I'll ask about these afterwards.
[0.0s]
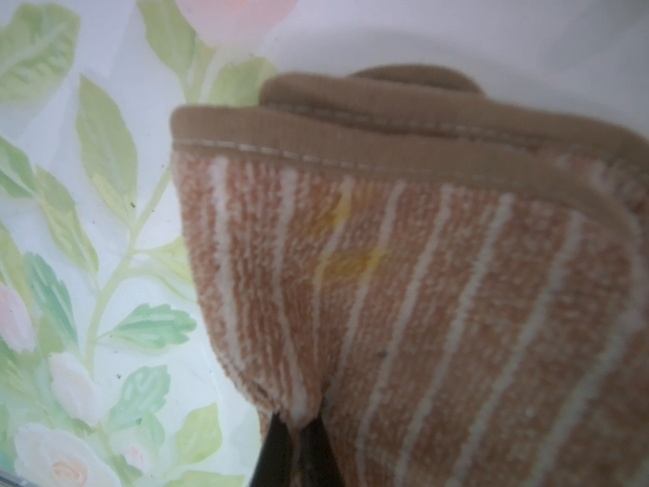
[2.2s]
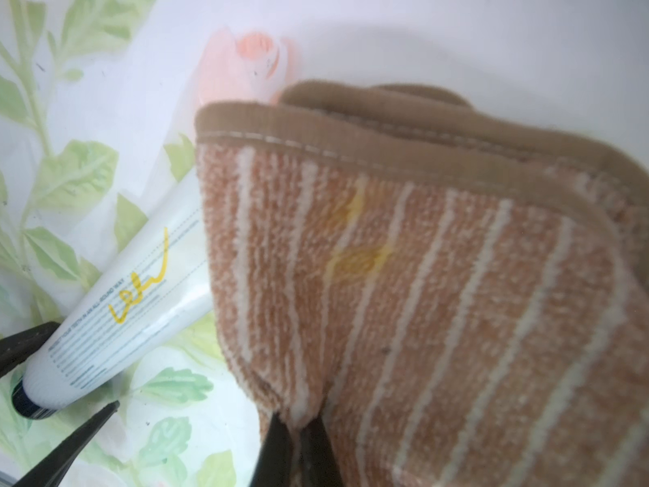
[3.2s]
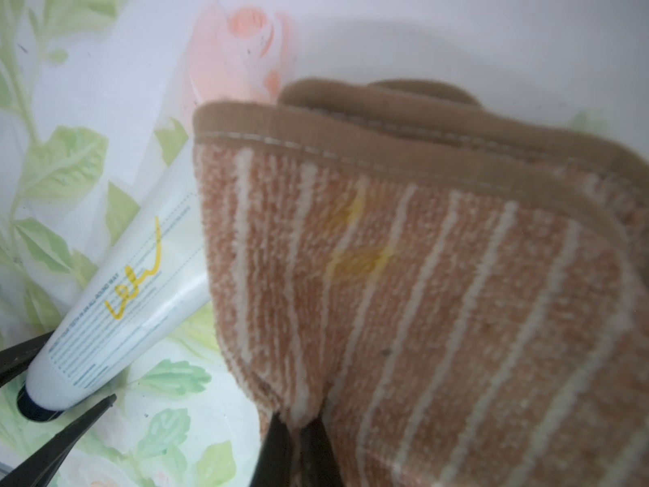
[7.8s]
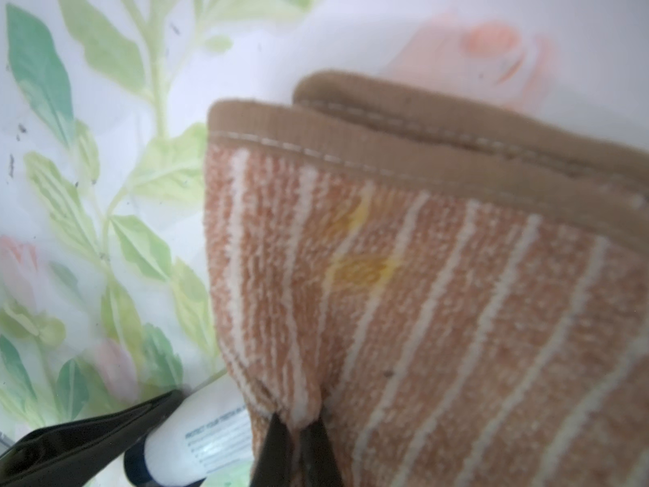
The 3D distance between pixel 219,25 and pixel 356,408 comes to five inches.
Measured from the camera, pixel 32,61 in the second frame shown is four inches away.
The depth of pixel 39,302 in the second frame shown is six inches.
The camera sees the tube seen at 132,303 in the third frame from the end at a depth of five inches.
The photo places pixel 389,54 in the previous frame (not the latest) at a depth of three inches.
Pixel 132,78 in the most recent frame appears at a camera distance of four inches.
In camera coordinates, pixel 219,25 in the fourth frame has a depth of four inches.
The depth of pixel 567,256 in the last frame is three inches.
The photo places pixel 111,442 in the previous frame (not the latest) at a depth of seven inches.
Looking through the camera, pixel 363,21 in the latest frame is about three inches away.
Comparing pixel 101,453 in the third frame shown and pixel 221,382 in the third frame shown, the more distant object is pixel 101,453 in the third frame shown.
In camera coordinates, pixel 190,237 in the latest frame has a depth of four inches.
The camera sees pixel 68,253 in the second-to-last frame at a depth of five inches.
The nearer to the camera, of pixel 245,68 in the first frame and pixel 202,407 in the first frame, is pixel 245,68 in the first frame.
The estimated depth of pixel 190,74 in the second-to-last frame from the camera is four inches.
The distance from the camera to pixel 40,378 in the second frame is five inches.
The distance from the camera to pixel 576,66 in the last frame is three inches.
